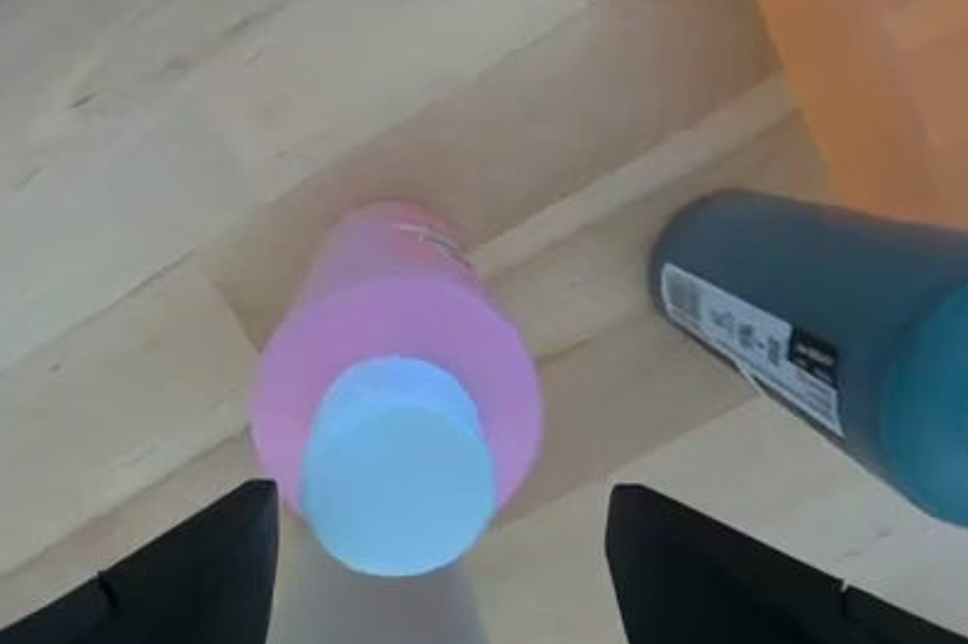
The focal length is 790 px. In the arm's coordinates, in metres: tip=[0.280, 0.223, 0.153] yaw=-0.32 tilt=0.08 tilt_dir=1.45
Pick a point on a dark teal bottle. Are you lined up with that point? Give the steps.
Dark teal bottle: at (898, 347)
Going straight down, the gripper lands at: (441, 516)
Gap right in the picture ≈ 0.080 m
Gap up in the picture ≈ 0.016 m
Picture right, in the arm's axes = (cos(yaw), sin(yaw)) = (cos(-0.32), sin(-0.32)) = (0.949, -0.315)
Picture up, in the arm's axes = (-sin(yaw), cos(yaw)) = (0.315, 0.949)
Move = gap right * picture right + gap up * picture up = 0.080 * (0.949, -0.315) + 0.016 * (0.315, 0.949) = (0.081, -0.010) m
Goal = tip + move = (0.280, 0.223) + (0.081, -0.010) = (0.361, 0.213) m
Length of the move = sqrt(0.081^2 + (-0.010)^2) = 0.082 m
Lined up (within 0.02 m)? 0.082 >= 0.02, so no
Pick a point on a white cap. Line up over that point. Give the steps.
White cap: at (398, 423)
Going straight down, the gripper lands at: (441, 516)
Gap right in the picture ≈ -0.006 m
Gap up in the picture ≈ 0.015 m
Picture right, in the arm's axes = (cos(yaw), sin(yaw)) = (cos(-0.32), sin(-0.32)) = (0.949, -0.315)
Picture up, in the arm's axes = (-sin(yaw), cos(yaw)) = (0.315, 0.949)
Move = gap right * picture right + gap up * picture up = -0.006 * (0.949, -0.315) + 0.015 * (0.315, 0.949) = (-0.001, 0.016) m
Goal = tip + move = (0.280, 0.223) + (-0.001, 0.016) = (0.279, 0.239) m
Length of the move = sqrt((-0.001)^2 + 0.016^2) = 0.016 m
Lined up to begin with (within 0.02 m)? 0.016 < 0.02, so yes
